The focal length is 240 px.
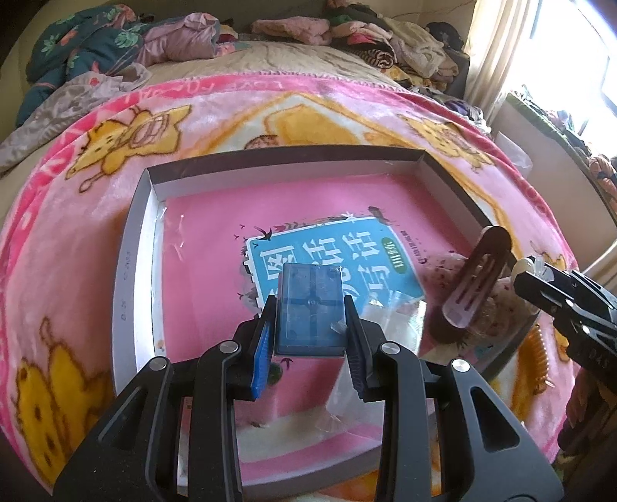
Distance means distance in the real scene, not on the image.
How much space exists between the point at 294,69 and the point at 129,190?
63.3cm

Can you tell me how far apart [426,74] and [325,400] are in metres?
1.725

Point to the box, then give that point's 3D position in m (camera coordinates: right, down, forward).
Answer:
(131, 270), at (-0.110, 0.015, 0.118)

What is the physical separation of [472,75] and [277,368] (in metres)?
1.962

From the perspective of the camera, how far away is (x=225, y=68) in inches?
21.91

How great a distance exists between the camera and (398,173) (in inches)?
10.21

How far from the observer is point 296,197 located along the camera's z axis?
21.1 cm

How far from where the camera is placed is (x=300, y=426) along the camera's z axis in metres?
0.105

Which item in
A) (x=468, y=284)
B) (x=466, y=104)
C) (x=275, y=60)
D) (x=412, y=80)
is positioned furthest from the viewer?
(x=412, y=80)

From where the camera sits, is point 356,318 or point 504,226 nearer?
point 356,318

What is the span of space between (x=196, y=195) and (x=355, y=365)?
0.186 meters

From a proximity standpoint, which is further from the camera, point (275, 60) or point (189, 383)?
point (275, 60)

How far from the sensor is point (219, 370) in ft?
0.212

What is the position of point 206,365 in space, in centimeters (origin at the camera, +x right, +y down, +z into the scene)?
(-3.4, 3.9, 6.6)

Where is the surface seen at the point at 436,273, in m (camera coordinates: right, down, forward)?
(0.104, 0.022, 0.172)

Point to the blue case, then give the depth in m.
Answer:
(311, 309), 0.100 m

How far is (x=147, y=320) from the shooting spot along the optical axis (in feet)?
0.395

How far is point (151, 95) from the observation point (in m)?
0.321

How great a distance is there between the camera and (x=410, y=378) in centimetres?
6.1
